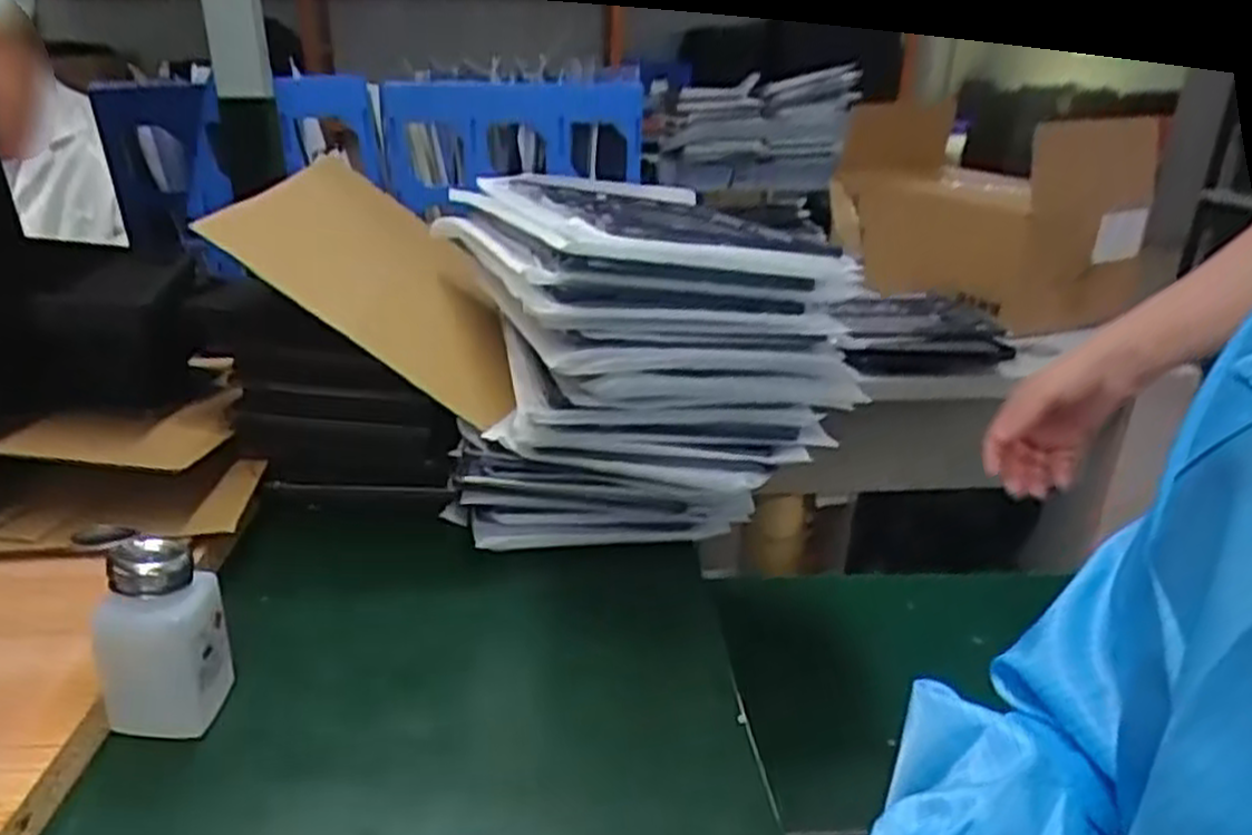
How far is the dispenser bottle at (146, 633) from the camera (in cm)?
48.3
